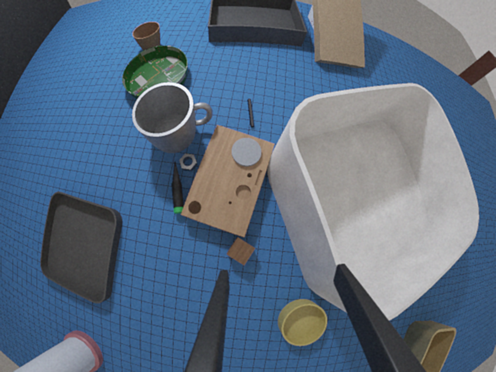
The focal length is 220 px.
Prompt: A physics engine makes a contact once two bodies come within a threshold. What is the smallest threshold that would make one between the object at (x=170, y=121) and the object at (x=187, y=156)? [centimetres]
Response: 1.1 centimeters

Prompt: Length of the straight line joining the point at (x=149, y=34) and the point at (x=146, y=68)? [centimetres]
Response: 10.0 centimeters

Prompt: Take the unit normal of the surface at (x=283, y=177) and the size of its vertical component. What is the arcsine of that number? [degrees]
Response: 0°

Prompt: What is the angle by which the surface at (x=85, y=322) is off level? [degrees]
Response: 0°

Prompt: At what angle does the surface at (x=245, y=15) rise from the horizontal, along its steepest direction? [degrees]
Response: 0°

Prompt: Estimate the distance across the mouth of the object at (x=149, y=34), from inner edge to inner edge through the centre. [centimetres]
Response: 6.0 centimeters

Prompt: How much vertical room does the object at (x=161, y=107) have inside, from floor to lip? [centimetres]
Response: 8.2 centimeters

